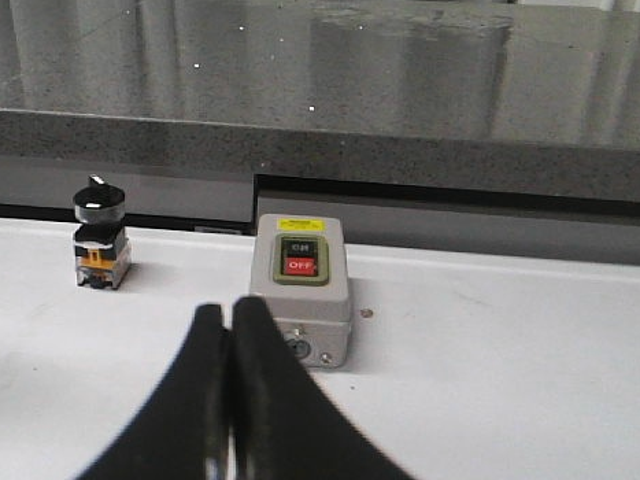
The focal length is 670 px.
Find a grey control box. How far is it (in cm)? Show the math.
Location: (300, 265)
Edges: (251, 286), (348, 294)
Apparent size = sqrt((348 - 251)^2 + (294 - 286)^2) = 97 px
Actual size ≈ 5.5 cm
Depth = focal length * actual size / apparent size = 670 * 5.5 / 97 = 38.0 cm
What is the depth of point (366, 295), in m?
0.46
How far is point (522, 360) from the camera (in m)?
0.41
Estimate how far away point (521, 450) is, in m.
0.34
